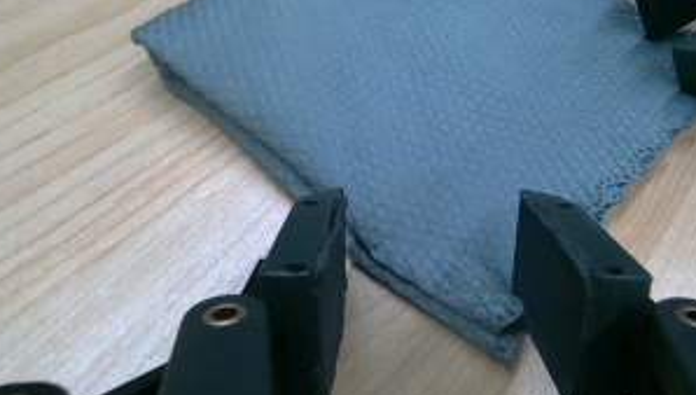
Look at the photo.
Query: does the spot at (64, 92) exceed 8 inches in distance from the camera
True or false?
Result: false
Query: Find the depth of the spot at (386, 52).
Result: I'd estimate 13.9 centimeters.
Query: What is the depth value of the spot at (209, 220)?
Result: It's about 11.9 centimeters away.
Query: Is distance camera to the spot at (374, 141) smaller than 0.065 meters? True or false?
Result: false
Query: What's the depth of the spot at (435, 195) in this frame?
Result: It's roughly 10.8 centimeters from the lens.
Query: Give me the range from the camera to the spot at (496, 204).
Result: Maybe 10.7 centimeters.
